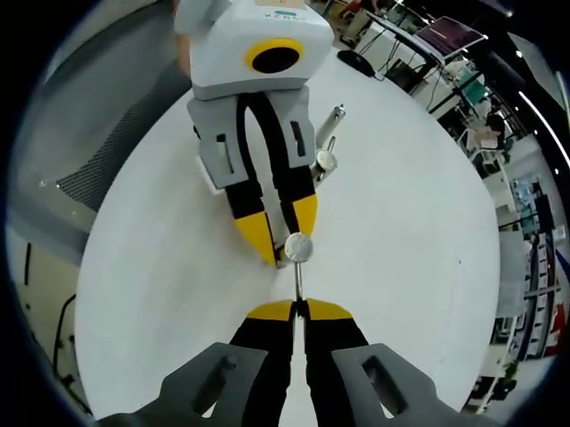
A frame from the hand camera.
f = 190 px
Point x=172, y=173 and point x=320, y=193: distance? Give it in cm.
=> About 16.4 centimetres.
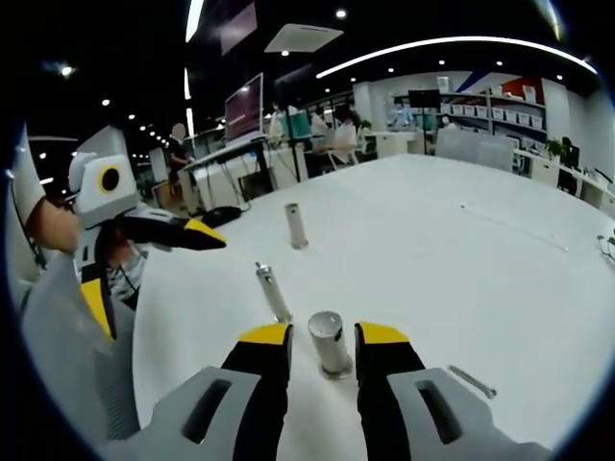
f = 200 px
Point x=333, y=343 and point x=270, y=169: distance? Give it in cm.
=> About 212.5 centimetres.
